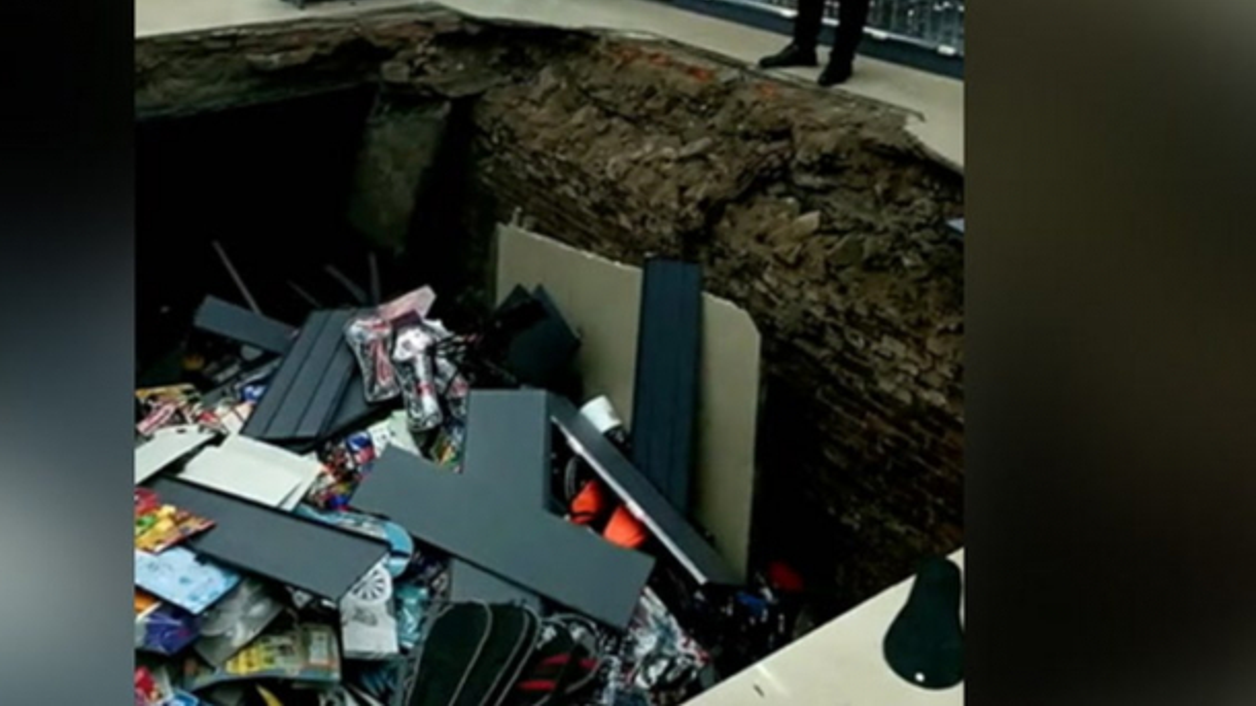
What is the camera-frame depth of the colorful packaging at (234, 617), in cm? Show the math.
Edge pixels: (197, 653), (272, 589)
Actual size across the line of sight ≈ 30.0 cm
Size in pixels = √((272 − 197)² + (653 − 589)²) = 99 px
Focal length ≈ 1250 px
Depth = focal length × actual size ÷ size in pixels = 1250 × 30.0 ÷ 99 = 378.8 cm
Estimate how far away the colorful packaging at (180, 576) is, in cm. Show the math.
Edge pixels: (134, 552), (223, 596)
Actual size across the line of sight ≈ 29.8 cm
Size in pixels = √((223 − 134)² + (596 − 552)²) = 99 px
Depth = focal length × actual size ÷ size in pixels = 1250 × 29.8 ÷ 99 = 376.3 cm
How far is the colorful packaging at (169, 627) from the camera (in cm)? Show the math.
Edge pixels: (139, 590), (139, 651)
Actual size across the line of sight ≈ 17.8 cm
Size in pixels = 651 − 590 = 61 px
Depth = focal length × actual size ÷ size in pixels = 1250 × 17.8 ÷ 61 = 364.8 cm
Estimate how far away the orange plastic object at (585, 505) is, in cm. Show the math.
Edge pixels: (601, 484), (572, 522)
Actual size across the line of sight ≈ 17.1 cm
Size in pixels = √((601 − 572)² + (522 − 484)²) = 48 px
Depth = focal length × actual size ÷ size in pixels = 1250 × 17.1 ÷ 48 = 445.3 cm
